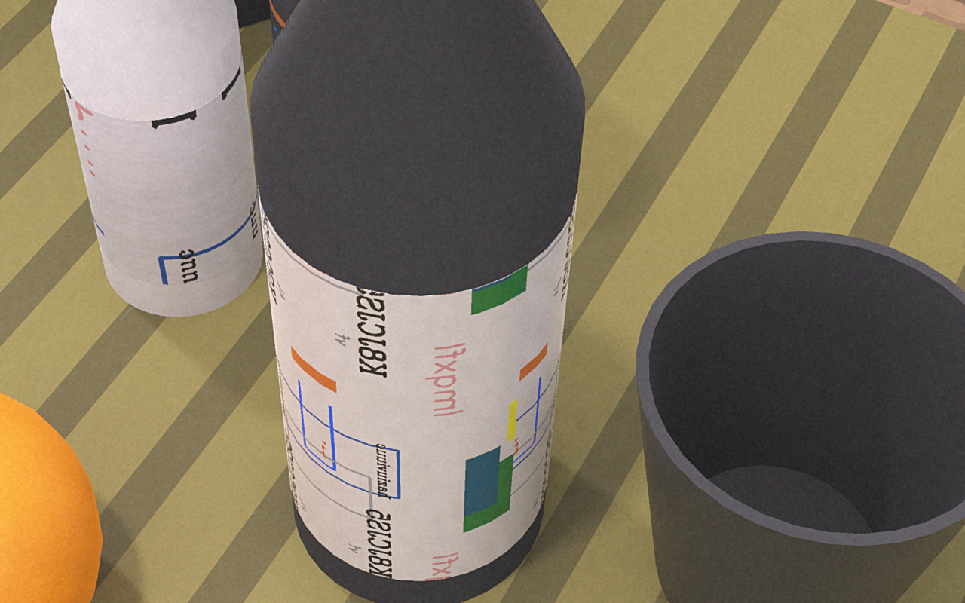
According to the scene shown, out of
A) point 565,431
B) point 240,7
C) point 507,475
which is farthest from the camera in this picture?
point 240,7

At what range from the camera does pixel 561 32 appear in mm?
590

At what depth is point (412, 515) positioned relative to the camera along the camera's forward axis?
0.413m

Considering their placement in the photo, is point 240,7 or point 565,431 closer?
point 565,431

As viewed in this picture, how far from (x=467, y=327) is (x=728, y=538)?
8.0 cm

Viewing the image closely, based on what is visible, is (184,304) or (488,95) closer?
(488,95)

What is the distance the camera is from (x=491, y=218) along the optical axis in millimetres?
334

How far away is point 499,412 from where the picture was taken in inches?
15.32

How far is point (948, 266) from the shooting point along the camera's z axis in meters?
0.528

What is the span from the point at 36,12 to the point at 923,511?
1.126ft

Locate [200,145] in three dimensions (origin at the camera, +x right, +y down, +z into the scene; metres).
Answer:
(-0.075, -0.042, 0.457)

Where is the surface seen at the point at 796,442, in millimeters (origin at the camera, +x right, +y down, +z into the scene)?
(86, 38, 468)

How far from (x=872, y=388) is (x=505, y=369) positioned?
0.118m

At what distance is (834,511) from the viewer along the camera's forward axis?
0.467 meters

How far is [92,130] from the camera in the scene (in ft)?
1.487

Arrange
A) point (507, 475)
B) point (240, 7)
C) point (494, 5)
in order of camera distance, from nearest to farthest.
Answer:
point (494, 5), point (507, 475), point (240, 7)

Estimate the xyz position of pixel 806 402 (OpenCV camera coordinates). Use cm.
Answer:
(8.7, 2.7, 45.8)

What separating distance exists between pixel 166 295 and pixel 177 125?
70 mm

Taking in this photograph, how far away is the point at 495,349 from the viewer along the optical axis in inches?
14.52

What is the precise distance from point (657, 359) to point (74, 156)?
0.747 ft

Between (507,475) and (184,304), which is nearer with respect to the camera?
(507,475)

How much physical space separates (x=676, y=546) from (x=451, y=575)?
0.061m

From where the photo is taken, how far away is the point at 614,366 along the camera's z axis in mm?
501
